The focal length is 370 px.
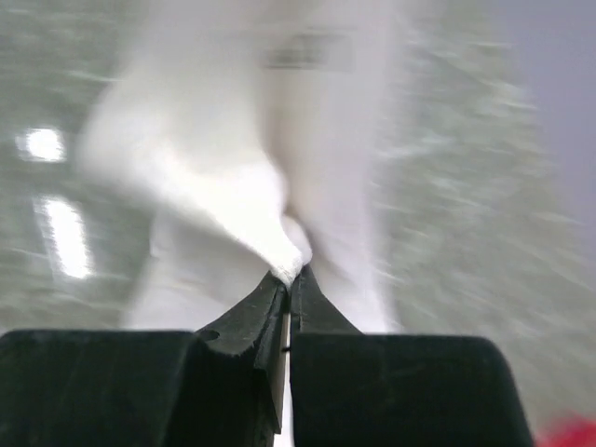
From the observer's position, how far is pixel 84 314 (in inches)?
13.07

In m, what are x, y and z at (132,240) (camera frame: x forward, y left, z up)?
(0.355, 0.168, -0.019)

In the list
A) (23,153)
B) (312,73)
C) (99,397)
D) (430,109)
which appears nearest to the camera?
(99,397)

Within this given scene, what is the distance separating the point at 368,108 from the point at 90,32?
32.0 cm

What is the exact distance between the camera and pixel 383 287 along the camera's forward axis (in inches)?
16.79

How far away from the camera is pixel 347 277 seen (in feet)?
1.356

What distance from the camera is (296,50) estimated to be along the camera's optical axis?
444 mm

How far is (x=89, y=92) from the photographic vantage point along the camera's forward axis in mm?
367

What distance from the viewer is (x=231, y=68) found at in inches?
16.06

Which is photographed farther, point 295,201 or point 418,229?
point 418,229

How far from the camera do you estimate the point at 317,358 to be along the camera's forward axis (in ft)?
0.107

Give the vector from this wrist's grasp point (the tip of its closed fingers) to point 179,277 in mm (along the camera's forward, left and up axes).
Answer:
(207, 118, -37)

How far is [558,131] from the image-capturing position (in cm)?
52.3

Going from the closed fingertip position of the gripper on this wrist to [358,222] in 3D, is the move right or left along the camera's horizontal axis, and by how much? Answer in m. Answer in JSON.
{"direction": "right", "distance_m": 0.068}

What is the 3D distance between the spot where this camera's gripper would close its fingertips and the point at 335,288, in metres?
0.267

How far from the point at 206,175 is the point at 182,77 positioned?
12.1 centimetres

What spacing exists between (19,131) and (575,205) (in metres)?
0.692

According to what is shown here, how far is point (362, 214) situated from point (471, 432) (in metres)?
0.409

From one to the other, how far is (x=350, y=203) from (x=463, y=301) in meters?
0.190

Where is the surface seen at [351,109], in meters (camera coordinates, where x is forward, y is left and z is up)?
(0.455, -0.057, 0.139)

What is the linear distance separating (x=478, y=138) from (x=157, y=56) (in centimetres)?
42.3

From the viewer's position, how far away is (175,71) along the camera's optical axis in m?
0.390

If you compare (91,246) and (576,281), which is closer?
(91,246)

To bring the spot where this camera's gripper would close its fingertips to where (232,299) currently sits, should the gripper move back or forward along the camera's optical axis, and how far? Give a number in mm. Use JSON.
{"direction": "forward", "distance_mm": 210}

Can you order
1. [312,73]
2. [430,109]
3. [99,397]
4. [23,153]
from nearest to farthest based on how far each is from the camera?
1. [99,397]
2. [23,153]
3. [312,73]
4. [430,109]

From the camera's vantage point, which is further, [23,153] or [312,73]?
[312,73]

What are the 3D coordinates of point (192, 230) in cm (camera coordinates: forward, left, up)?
(35.7, 11.0, -0.9)
